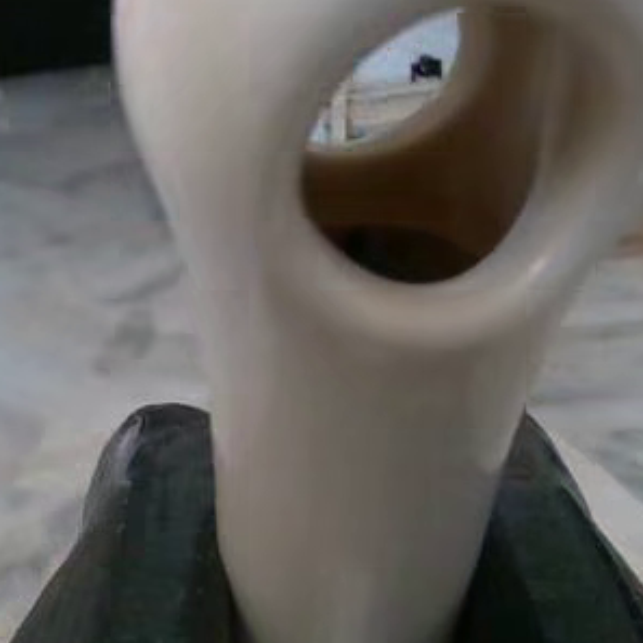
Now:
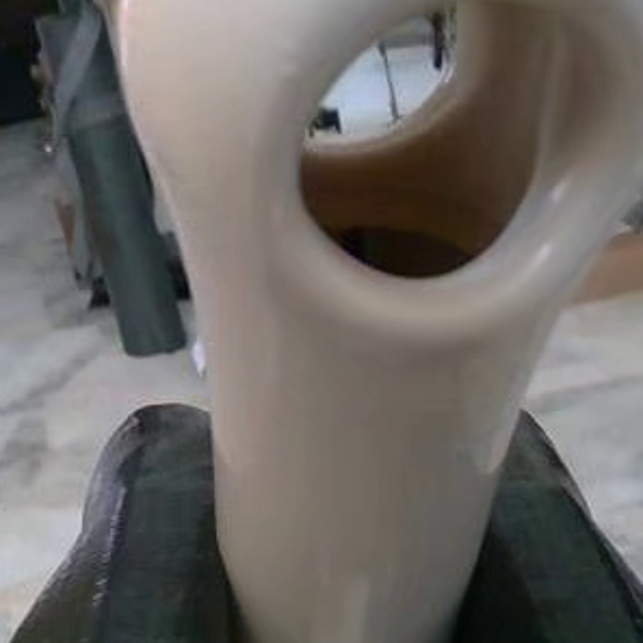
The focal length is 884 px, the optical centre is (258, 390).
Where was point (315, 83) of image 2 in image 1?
on the gripper
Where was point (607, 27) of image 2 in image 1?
on the gripper
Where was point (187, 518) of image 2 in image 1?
on the gripper
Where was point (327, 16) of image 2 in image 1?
on the gripper
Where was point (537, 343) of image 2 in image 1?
on the gripper
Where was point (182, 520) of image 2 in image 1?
on the gripper
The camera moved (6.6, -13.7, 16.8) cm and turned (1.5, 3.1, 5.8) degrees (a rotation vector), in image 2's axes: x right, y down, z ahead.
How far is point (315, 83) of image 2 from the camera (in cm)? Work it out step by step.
Match in image 1: it moves with the camera, so can't triangulate
Depth by eye ≈ 6.5 cm
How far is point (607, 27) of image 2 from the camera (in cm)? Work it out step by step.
Match in image 1: it moves with the camera, so can't triangulate
Depth by eye ≈ 6.4 cm
